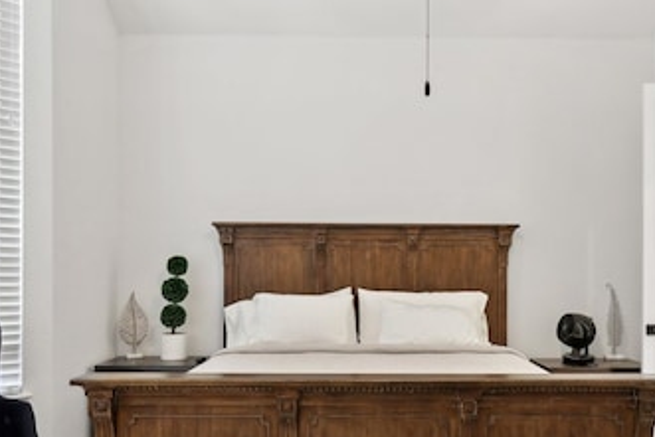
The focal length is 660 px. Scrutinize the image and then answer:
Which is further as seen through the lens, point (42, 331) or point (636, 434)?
point (42, 331)

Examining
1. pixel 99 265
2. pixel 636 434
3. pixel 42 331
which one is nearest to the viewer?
pixel 636 434

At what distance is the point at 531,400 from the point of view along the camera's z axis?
224cm

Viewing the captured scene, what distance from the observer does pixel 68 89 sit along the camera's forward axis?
13.4 ft

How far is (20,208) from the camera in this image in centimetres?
373

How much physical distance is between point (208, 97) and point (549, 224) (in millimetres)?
2574

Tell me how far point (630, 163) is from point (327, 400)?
339cm

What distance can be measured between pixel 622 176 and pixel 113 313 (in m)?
3.70

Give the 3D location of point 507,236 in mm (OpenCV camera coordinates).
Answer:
(1261, 131, 4528)

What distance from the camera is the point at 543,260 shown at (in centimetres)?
459

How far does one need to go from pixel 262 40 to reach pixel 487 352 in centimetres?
268

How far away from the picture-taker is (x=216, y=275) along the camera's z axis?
4.68 meters

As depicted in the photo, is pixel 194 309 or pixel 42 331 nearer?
pixel 42 331

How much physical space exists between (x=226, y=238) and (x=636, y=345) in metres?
2.97

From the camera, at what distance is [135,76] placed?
4.84 meters

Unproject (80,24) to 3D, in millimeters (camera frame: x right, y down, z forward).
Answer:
(-1493, -1157, 4261)

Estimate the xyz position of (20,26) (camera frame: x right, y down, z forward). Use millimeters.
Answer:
(-1666, -1028, 3846)

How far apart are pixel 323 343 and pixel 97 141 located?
1.97 metres

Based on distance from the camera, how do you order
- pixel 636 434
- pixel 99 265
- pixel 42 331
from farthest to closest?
pixel 99 265 → pixel 42 331 → pixel 636 434

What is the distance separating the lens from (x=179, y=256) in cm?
468

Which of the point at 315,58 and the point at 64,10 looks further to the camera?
the point at 315,58

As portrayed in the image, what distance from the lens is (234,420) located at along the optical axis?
2.26 m

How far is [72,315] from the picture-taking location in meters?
3.96
